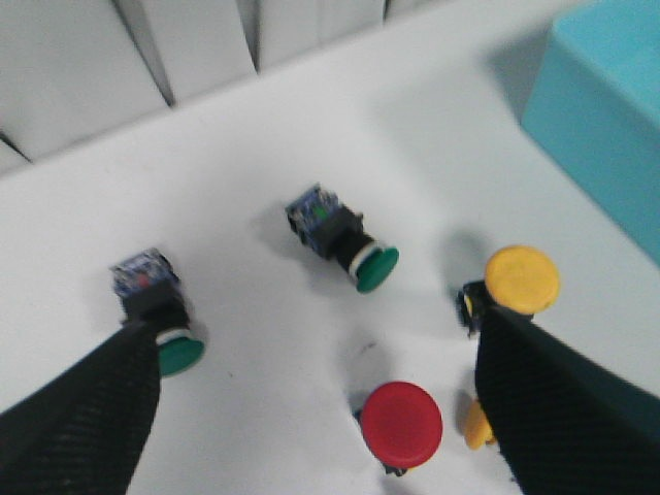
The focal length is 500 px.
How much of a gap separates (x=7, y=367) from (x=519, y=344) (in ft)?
1.067

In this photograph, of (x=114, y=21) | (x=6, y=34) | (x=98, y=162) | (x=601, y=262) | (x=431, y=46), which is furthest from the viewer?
(x=431, y=46)

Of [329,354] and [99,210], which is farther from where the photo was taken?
[99,210]

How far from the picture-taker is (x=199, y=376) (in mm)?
305

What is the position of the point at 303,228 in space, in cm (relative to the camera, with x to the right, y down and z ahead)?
(-1.7, 0.2, 32.1)

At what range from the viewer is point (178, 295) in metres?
0.315

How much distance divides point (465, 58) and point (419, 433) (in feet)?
0.983

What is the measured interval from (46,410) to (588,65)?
1.032 ft

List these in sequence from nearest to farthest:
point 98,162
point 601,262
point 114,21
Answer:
point 114,21
point 601,262
point 98,162

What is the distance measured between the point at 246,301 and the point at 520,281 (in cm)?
16.7

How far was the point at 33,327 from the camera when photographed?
1.055 feet

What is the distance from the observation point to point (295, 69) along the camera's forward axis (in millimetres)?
414

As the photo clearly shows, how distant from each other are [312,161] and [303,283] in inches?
3.76

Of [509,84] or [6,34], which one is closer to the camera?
[6,34]

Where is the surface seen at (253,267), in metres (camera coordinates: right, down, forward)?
(-0.052, 0.029, 0.338)

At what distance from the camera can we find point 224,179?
370mm

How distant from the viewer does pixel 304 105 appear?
0.398 meters

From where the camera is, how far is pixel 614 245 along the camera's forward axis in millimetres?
339

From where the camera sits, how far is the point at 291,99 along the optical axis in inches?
15.79

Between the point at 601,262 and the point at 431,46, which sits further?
the point at 431,46

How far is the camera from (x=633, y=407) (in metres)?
0.070

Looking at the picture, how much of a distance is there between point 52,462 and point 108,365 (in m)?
0.018

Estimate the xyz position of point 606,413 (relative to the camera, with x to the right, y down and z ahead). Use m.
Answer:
(0.038, 0.026, 0.070)
